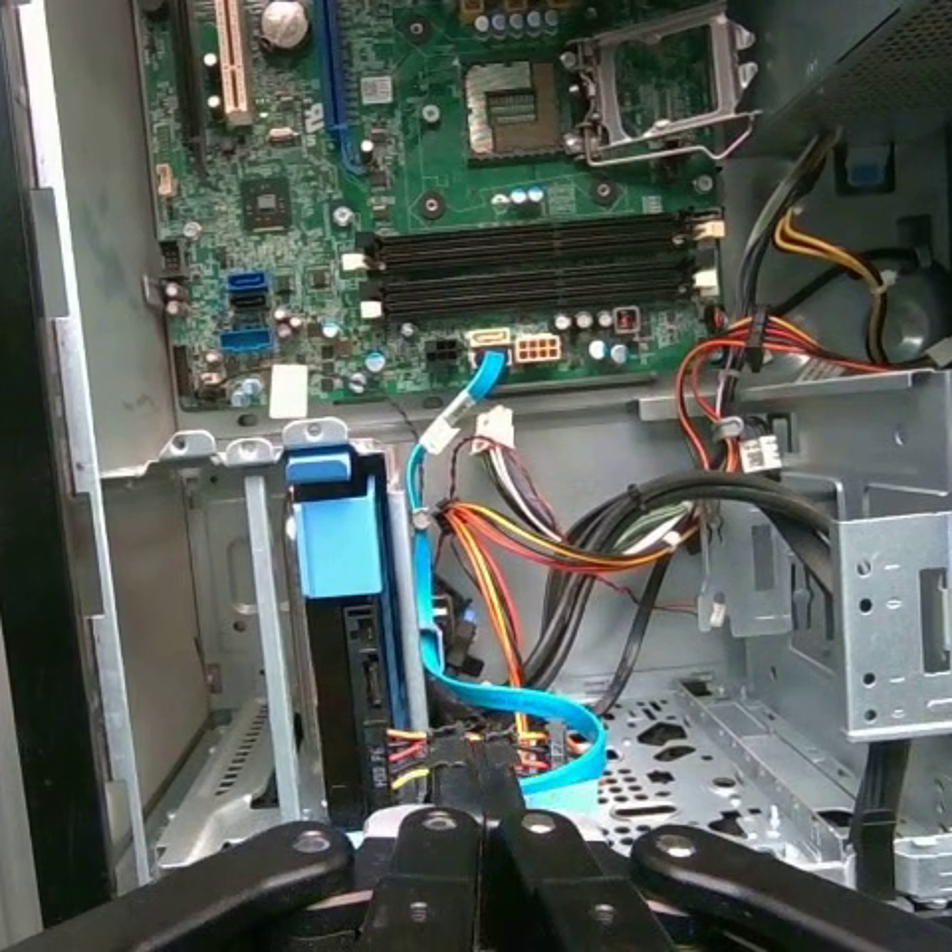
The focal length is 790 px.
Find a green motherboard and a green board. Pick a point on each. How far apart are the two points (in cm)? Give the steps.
Green motherboard: at (377, 197), depth ≈ 34.5 cm
Green board: at (258, 209), depth ≈ 34.4 cm
Difference across the image ≈ 5.3 cm
Depth difference = 34.5 - 34.4 = 0.1 cm
Distance = √(difference across the image² + depth difference²) = √(5.3² + 0.1²) = 5.3 cm
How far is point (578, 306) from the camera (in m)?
0.34
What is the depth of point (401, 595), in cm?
22.2
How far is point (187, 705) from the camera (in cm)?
32.5
